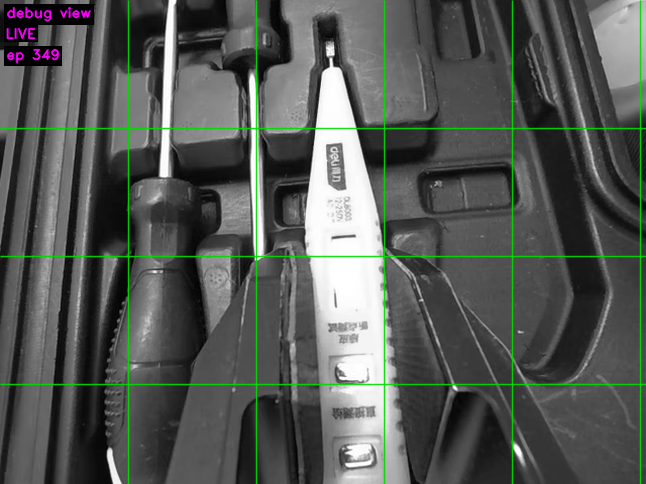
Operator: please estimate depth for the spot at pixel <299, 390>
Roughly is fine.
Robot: 69 mm
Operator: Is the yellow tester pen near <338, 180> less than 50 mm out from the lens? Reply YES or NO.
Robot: NO
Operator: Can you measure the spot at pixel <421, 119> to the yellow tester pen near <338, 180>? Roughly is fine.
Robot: 27 mm
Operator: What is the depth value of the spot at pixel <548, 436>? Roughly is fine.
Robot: 53 mm
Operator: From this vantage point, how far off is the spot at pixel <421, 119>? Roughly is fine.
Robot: 102 mm
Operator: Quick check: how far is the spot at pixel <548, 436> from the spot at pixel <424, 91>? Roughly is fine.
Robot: 83 mm
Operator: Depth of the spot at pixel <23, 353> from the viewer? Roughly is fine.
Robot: 91 mm
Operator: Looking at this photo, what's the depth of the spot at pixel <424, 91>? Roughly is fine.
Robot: 104 mm
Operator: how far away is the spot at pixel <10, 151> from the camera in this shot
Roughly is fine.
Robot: 102 mm
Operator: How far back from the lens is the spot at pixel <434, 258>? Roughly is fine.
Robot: 102 mm
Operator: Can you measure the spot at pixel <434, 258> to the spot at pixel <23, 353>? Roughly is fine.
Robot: 101 mm
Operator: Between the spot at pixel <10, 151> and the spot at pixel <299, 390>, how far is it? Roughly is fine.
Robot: 98 mm
